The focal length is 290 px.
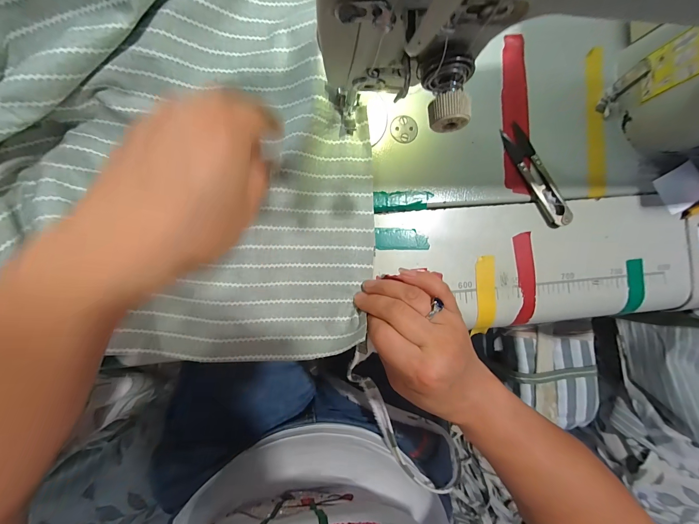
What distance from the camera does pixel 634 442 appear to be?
0.628 meters

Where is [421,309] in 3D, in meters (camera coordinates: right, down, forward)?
(0.052, 0.035, 0.216)

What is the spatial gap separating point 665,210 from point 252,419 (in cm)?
49.6

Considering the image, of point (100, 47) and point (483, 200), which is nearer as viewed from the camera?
point (100, 47)

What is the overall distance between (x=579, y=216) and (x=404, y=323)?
0.204 metres

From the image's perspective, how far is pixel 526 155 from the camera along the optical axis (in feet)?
0.887

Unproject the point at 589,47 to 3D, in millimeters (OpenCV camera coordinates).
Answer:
(225, -201, 276)

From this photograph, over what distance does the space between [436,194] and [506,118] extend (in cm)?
9.7

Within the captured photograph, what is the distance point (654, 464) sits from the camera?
603 millimetres

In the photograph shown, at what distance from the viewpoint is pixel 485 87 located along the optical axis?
0.271 metres

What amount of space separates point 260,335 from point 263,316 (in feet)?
0.051

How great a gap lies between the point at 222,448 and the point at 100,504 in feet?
1.370

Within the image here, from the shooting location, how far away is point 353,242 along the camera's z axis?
0.252 meters

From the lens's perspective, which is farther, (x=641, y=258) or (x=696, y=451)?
(x=696, y=451)

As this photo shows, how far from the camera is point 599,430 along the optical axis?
2.258ft

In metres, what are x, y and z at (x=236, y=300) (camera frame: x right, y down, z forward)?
(-0.088, 0.030, 0.229)

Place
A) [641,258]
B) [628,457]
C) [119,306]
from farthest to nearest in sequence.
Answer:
[628,457] > [641,258] > [119,306]

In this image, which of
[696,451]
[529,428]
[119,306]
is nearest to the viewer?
[119,306]

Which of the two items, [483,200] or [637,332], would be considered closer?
[483,200]

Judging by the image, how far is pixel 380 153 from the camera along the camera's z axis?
25.6 centimetres

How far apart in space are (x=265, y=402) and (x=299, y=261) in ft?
0.748

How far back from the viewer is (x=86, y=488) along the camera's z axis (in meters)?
0.535

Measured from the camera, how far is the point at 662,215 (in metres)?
0.282
